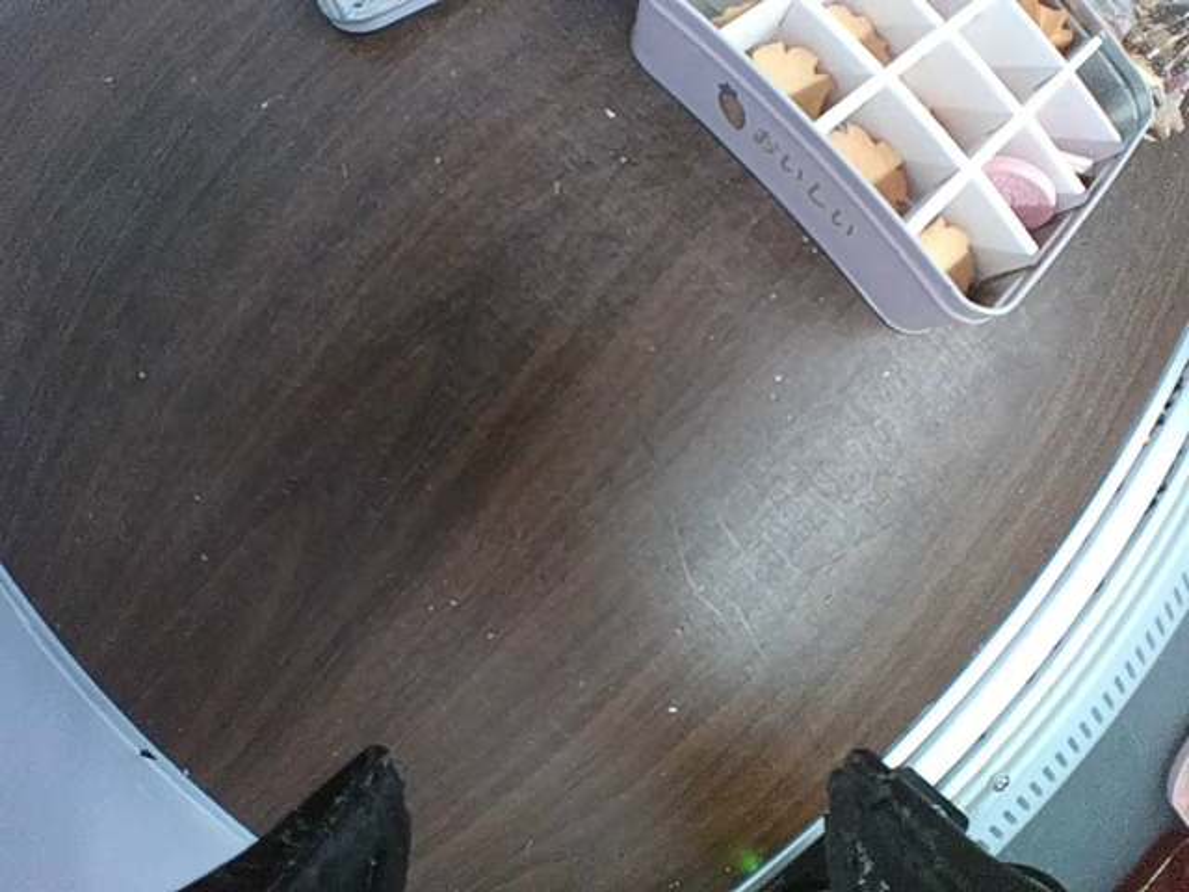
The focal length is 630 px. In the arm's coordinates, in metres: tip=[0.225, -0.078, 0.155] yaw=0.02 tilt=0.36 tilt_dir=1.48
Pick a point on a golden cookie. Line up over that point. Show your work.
Golden cookie: at (790, 69)
Where the gripper would land: (601, 575)
Error right in the picture ≈ 0.070 m
Error up in the picture ≈ 0.195 m
Picture right, in the arm's axes = (cos(yaw), sin(yaw)) = (cos(0.02), sin(0.02)) = (1.000, 0.020)
Picture up, in the arm's axes = (-sin(yaw), cos(yaw)) = (-0.020, 1.000)
Move = error right · picture right + error up · picture up = 0.070 · (1.000, 0.020) + 0.195 · (-0.020, 1.000) = (0.066, 0.196) m
New position = tip + move = (0.225, -0.078) + (0.066, 0.196) = (0.291, 0.118) m
Distance to move = √(0.066² + 0.196²) = 0.207 m
Lined up before moving (within 0.02 m)? 0.207 ≥ 0.02, so no
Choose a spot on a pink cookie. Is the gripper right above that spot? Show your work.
Pink cookie: at (1030, 194)
Where the gripper would land: (601, 575)
Error right in the picture ≈ 0.169 m
Error up in the picture ≈ 0.155 m
Picture right, in the arm's axes = (cos(yaw), sin(yaw)) = (cos(0.02), sin(0.02)) = (1.000, 0.020)
Picture up, in the arm's axes = (-sin(yaw), cos(yaw)) = (-0.020, 1.000)
Move = error right · picture right + error up · picture up = 0.169 · (1.000, 0.020) + 0.155 · (-0.020, 1.000) = (0.166, 0.158) m
New position = tip + move = (0.225, -0.078) + (0.166, 0.158) = (0.391, 0.080) m
Distance to move = √(0.166² + 0.158²) = 0.229 m
Lined up (within 0.02 m)? 0.229 ≥ 0.02, so no
